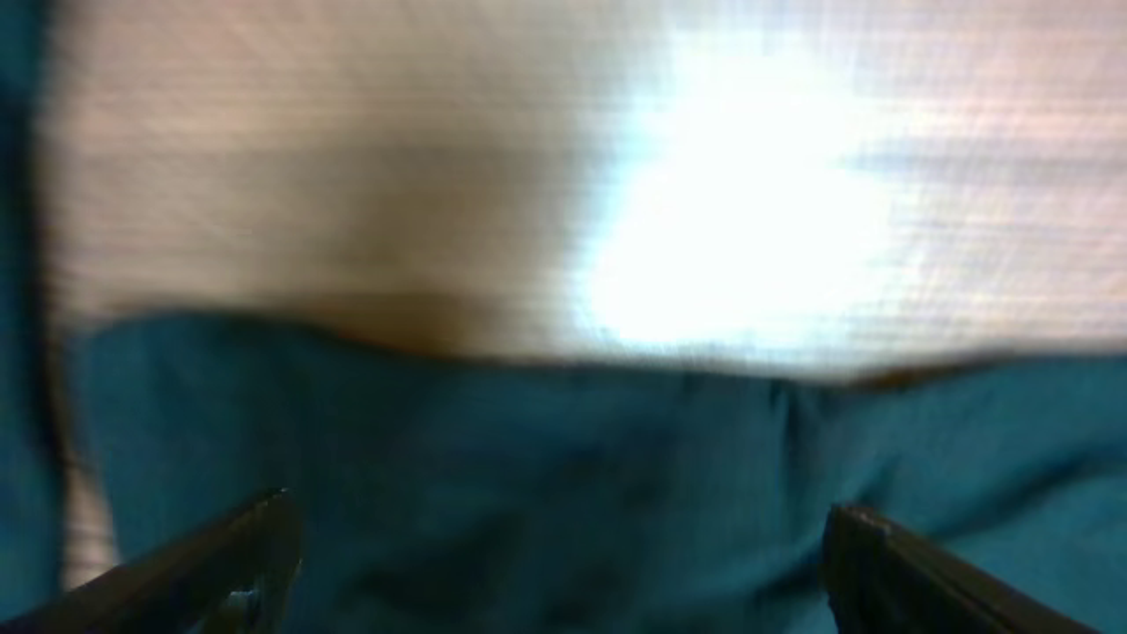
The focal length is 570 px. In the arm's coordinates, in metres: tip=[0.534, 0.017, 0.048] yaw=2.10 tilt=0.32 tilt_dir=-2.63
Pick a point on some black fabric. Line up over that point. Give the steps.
Black fabric: at (581, 499)
Going straight down, the gripper lands at: (559, 422)
Error right in the picture ≈ 0.006 m
Error up in the picture ≈ -0.021 m
Picture right, in the arm's axes = (cos(yaw), sin(yaw)) = (cos(2.10), sin(2.10)) = (-0.505, 0.863)
Picture up, in the arm's axes = (-sin(yaw), cos(yaw)) = (-0.863, -0.505)
Move = error right · picture right + error up · picture up = 0.006 · (-0.505, 0.863) + (-0.021) · (-0.863, -0.505) = (0.015, 0.016) m
Goal = tip + move = (0.534, 0.017) + (0.015, 0.016) = (0.549, 0.033) m
Length of the move = √(0.015² + 0.016²) = 0.022 m
Lined up before moving (within 0.02 m)? 0.022 ≥ 0.02, so no
